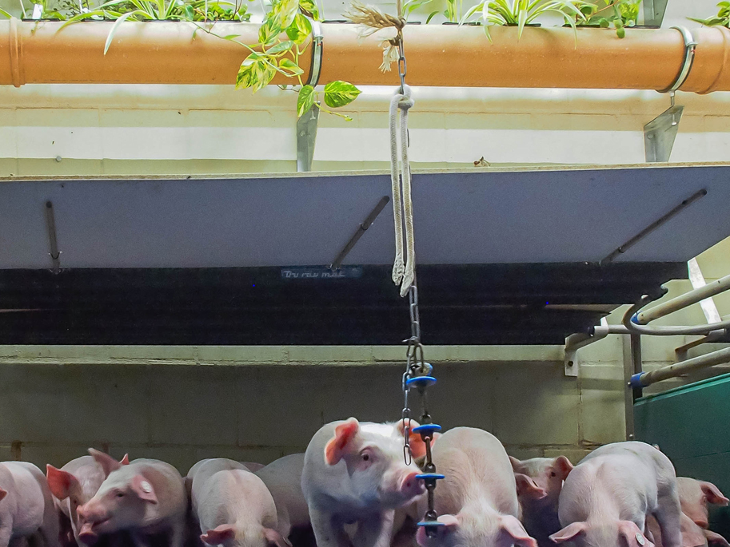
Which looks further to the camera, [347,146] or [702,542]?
[347,146]

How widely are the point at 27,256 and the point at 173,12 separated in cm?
188

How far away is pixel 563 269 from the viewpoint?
396cm

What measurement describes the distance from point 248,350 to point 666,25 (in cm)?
328

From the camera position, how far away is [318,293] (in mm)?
4117

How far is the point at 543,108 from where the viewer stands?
18.1 feet

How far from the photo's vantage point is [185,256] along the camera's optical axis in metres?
3.68

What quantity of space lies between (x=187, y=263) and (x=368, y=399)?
1.73 m

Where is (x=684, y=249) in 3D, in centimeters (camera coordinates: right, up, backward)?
(135, 10, -382)

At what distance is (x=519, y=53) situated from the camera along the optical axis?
190 inches

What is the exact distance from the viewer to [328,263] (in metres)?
3.80

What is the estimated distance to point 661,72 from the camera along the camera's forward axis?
16.3 ft

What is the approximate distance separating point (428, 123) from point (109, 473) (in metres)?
2.72

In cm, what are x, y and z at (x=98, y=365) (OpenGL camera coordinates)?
(-146, -50, -502)

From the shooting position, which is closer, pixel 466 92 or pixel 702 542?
pixel 702 542

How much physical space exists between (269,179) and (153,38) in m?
2.06

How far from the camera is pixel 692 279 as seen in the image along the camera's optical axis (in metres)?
5.13

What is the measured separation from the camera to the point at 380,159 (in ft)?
17.4

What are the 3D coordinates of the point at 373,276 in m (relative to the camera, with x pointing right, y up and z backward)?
(0.04, -0.01, -3.93)

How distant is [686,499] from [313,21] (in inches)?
114
